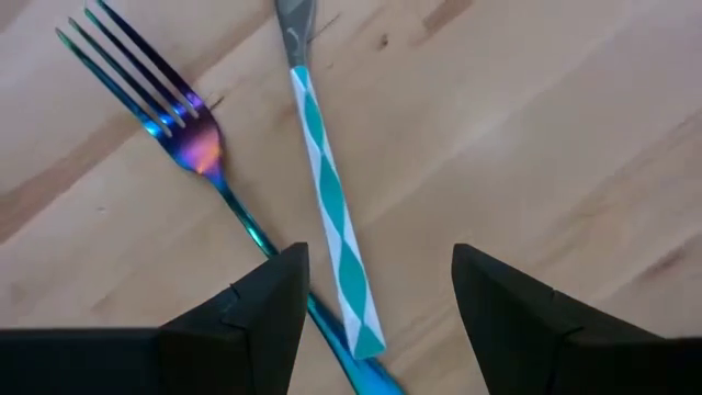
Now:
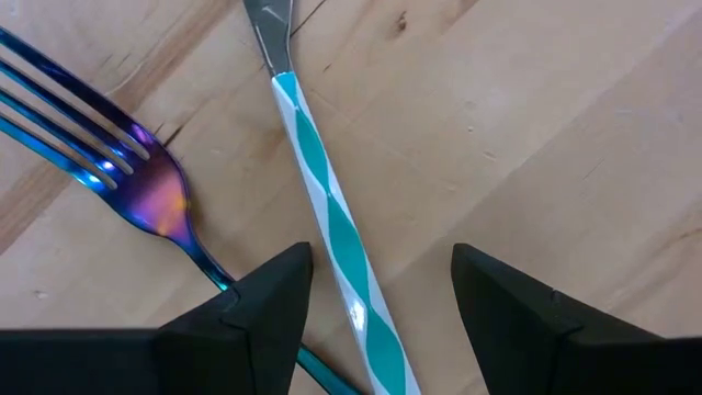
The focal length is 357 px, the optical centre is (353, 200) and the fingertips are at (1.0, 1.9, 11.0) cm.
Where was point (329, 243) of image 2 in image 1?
[319, 192]
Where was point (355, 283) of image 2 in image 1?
[337, 221]
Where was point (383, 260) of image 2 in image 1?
[360, 209]
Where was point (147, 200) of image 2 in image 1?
[192, 147]
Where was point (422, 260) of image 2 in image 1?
[389, 213]
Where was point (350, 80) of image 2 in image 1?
[345, 76]
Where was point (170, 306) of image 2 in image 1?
[200, 228]
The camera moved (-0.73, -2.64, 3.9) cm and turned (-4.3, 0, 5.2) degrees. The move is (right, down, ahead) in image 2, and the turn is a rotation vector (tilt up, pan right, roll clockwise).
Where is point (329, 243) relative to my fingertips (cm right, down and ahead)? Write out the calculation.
Match in image 1: (319, 192)
Lens distortion: small
Corrected for the turn = (319, 192) rotated by (4.3, 0, -5.2) degrees = (317, 168)
Disparity in y = 168 - 243 = -75 px
Pixels from centre = 168 - 200 = -32 px
Depth = (focal length * move down - pixels from centre * move ahead) / disparity = (357 * (-2.64) - (-32) * 3.9) / (-75) = (-942.48 - (-124.8)) / (-75) = -817.68 / (-75) = 10.9 cm
Right of the camera = (x - centre x) * depth / focal length = (329 - 353) * 10.9 / 357 = -0.7 cm
Down from the camera = (y - centre y) * depth / focal length = (243 - 200) * 10.9 / 357 = 1.3 cm
From the fingertips = (right, down, depth) - fingertips = (-0.7, 1.3, 10.9) - (1.0, 1.9, 11.0) = (-1.7, -0.6, -0.1) cm
Between the fingers? yes
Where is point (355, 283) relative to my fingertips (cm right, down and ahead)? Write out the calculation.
Match in image 1: (337, 221)
Lens distortion: small
Corrected for the turn = (337, 221) rotated by (4.3, 0, -5.2) degrees = (338, 196)
Disparity in y = 196 - 283 = -87 px
Pixels from centre = 196 - 200 = -4 px
Depth = (focal length * move down - pixels from centre * move ahead) / disparity = (357 * (-2.64) - (-4) * 3.9) / (-87) = (-942.48 - (-15.6)) / (-87) = -926.88 / (-87) = 10.7 cm
Right of the camera = (x - centre x) * depth / focal length = (355 - 353) * 10.7 / 357 = 0.1 cm
Down from the camera = (y - centre y) * depth / focal length = (283 - 200) * 10.7 / 357 = 2.5 cm
From the fingertips = (right, down, depth) - fingertips = (0.1, 2.5, 10.7) - (1.0, 1.9, 11.0) = (-0.9, 0.6, -0.3) cm
Between the fingers? yes
